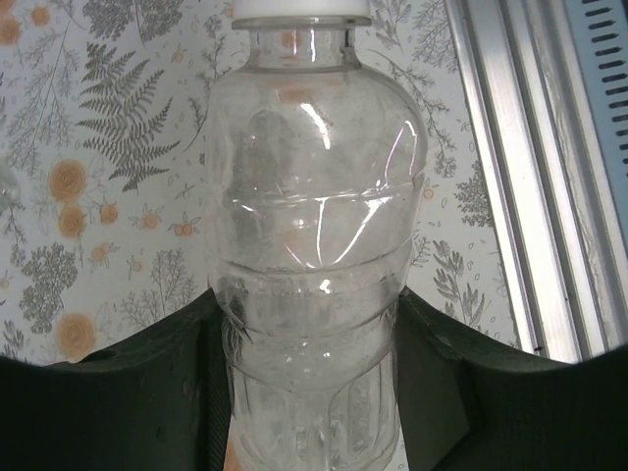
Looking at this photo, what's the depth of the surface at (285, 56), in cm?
Maybe 8 cm.
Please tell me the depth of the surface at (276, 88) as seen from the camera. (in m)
0.08 m, roughly.
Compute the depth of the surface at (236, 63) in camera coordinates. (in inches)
That's 14 in.
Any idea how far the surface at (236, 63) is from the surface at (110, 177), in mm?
It comes to 159 mm.
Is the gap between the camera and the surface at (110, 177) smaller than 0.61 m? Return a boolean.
true
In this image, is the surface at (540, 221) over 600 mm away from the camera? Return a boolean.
false
